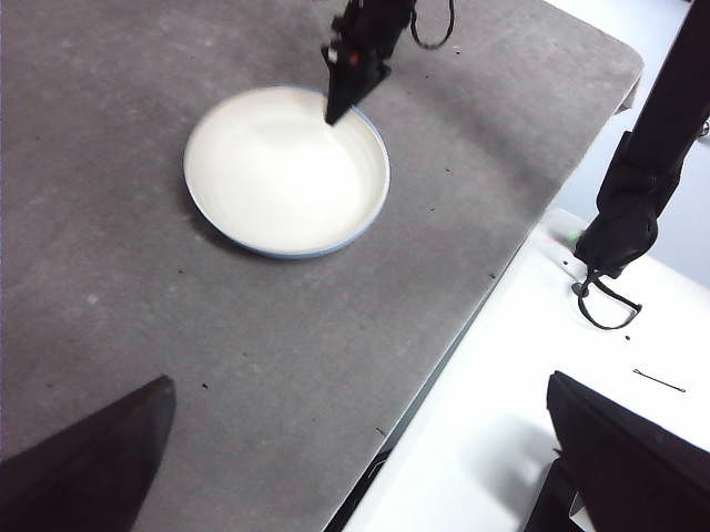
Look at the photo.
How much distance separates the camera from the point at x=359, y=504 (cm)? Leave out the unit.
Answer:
41.0
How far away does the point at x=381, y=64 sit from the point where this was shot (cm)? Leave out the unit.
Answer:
54.5
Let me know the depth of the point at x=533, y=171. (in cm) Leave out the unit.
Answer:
67.3
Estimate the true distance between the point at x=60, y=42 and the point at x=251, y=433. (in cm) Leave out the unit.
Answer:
56.9
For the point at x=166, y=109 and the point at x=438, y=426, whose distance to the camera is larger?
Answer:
point at x=166, y=109
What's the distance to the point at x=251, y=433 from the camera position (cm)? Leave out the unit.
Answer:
42.5
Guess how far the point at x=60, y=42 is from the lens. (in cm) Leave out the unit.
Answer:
65.0
